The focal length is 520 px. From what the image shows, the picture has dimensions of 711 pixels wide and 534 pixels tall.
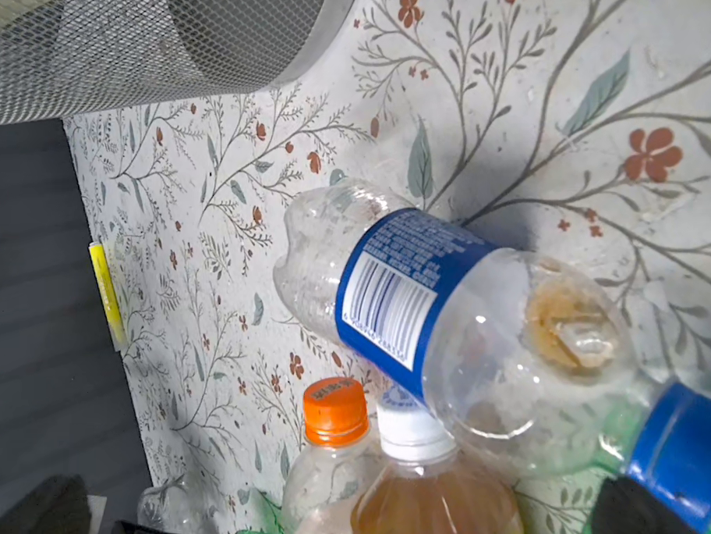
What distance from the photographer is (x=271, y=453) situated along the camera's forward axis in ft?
1.312

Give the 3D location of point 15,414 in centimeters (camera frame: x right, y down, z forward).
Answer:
(-42.4, 16.7, 66.7)

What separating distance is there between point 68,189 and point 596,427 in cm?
78.5

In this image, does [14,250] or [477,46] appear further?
[14,250]

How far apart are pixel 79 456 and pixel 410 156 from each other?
0.667m

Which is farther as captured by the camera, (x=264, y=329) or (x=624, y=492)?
(x=264, y=329)

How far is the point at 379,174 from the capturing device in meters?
0.242

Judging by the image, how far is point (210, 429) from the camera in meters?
0.489

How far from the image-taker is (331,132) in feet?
0.857

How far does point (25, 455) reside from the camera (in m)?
0.667

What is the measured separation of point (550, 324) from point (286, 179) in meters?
0.194

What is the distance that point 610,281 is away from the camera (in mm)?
171

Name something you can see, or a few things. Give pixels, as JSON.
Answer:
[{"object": "clear blue-label bottle", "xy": [447, 316]}]

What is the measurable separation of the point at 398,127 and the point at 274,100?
3.93 inches

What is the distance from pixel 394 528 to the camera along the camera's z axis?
202 mm

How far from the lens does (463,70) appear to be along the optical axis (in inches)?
7.58

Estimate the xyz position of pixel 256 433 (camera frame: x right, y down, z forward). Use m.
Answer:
(-0.077, 0.116, 0.414)

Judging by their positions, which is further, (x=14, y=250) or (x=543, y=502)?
(x=14, y=250)
